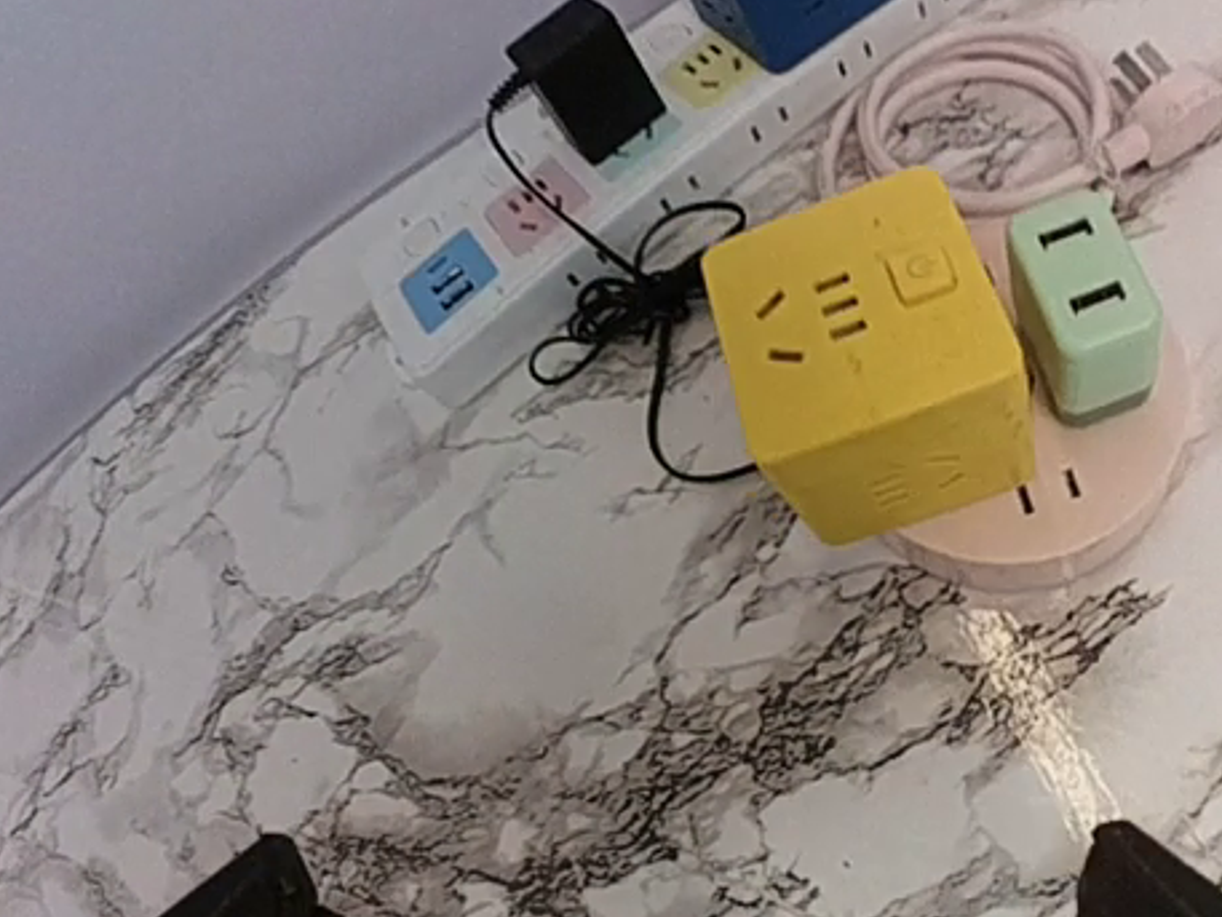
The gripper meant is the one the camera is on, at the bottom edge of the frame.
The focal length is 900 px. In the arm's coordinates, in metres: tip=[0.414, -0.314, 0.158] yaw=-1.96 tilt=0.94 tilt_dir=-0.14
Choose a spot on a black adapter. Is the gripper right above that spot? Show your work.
Black adapter: at (578, 60)
Going straight down, the gripper lands at: (881, 861)
Gap right in the image ≈ -0.062 m
Gap up in the image ≈ 0.243 m
Image right, in the arm's axes = (cos(yaw), sin(yaw)) = (cos(-1.96), sin(-1.96)) = (-0.379, -0.925)
Image up, in the arm's axes = (-sin(yaw), cos(yaw)) = (0.925, -0.379)
Move = gap right · image right + gap up · image up = -0.062 · (-0.379, -0.925) + 0.243 · (0.925, -0.379) = (0.248, -0.035) m
Goal = tip + move = (0.414, -0.314) + (0.248, -0.035) = (0.662, -0.349) m
Length of the move = √(0.248² + (-0.035)²) = 0.250 m
Lined up (within 0.02 m)? 0.250 ≥ 0.02, so no
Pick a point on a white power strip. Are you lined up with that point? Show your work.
White power strip: at (477, 274)
Going straight down, the gripper lands at: (881, 861)
Gap right in the image ≈ -0.120 m
Gap up in the image ≈ 0.198 m
Image right, in the arm's axes = (cos(yaw), sin(yaw)) = (cos(-1.96), sin(-1.96)) = (-0.379, -0.925)
Image up, in the arm's axes = (-sin(yaw), cos(yaw)) = (0.925, -0.379)
Move = gap right · image right + gap up · image up = -0.120 · (-0.379, -0.925) + 0.198 · (0.925, -0.379) = (0.229, 0.036) m
Goal = tip + move = (0.414, -0.314) + (0.229, 0.036) = (0.643, -0.278) m
Length of the move = √(0.229² + 0.036²) = 0.232 m
Lined up (within 0.02 m)? 0.232 ≥ 0.02, so no
